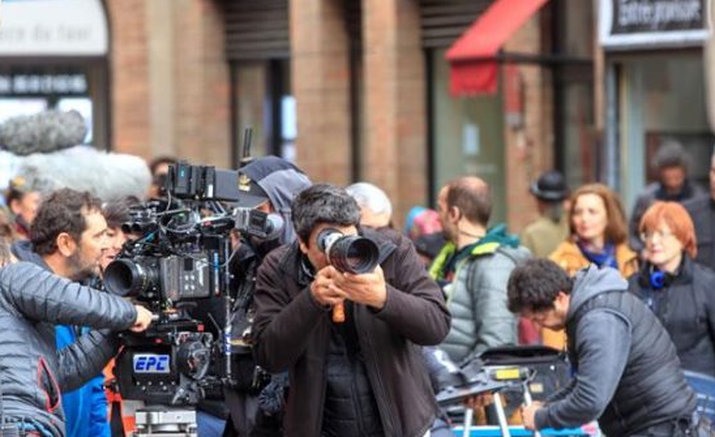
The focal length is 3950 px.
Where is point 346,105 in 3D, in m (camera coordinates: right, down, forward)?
(-0.12, -1.18, 41.23)

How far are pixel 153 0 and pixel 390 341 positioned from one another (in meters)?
31.1

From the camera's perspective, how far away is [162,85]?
44.7 metres

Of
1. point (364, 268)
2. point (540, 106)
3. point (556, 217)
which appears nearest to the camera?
point (364, 268)

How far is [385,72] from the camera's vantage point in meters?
39.4

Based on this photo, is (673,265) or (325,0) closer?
(673,265)

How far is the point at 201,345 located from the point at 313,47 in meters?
27.8

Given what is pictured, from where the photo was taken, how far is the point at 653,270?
18.3 meters

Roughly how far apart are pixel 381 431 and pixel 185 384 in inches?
29.3

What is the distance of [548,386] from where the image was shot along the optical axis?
16.5 meters

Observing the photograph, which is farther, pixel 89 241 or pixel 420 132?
pixel 420 132

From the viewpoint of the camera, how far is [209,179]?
13.9 m

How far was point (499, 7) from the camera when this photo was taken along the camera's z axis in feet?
118

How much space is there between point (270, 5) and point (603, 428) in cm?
2809

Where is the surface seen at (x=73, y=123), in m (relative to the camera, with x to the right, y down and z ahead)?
(-1.68, -0.56, 23.35)

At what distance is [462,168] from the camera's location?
39634 millimetres

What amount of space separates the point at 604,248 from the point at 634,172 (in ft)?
48.7

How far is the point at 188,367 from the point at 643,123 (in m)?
22.5

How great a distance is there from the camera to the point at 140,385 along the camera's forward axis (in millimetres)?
13521

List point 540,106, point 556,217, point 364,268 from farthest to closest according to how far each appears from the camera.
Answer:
point 540,106
point 556,217
point 364,268

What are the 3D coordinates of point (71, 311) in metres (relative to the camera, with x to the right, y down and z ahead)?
(-0.92, 0.30, 12.72)

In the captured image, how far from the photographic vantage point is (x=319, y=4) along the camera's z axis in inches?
1624

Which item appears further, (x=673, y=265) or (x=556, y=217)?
(x=556, y=217)
